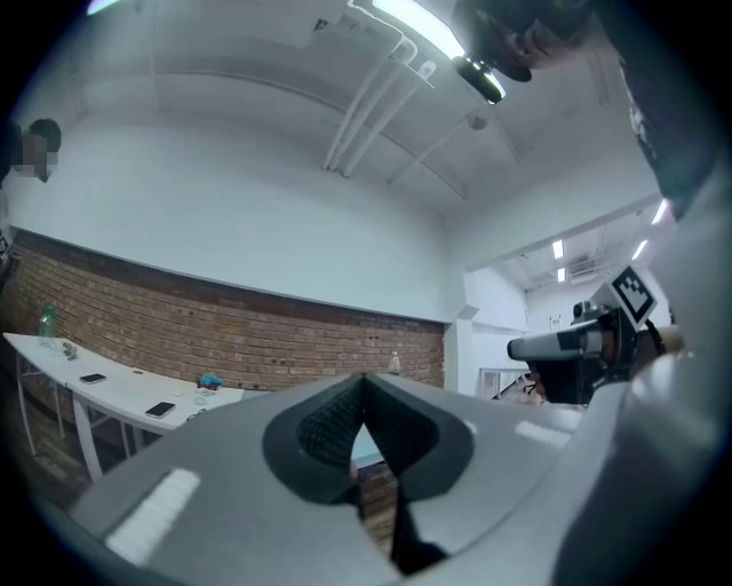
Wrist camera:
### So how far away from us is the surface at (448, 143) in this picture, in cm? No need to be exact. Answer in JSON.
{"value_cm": 146}

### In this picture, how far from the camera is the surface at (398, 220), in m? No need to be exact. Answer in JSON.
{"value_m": 1.82}

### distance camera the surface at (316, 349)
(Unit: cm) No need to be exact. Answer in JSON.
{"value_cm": 121}

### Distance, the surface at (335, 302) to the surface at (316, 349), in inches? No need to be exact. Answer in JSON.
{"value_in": 15}

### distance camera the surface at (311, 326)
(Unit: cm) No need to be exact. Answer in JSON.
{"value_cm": 123}

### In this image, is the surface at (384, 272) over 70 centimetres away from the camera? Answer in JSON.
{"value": true}

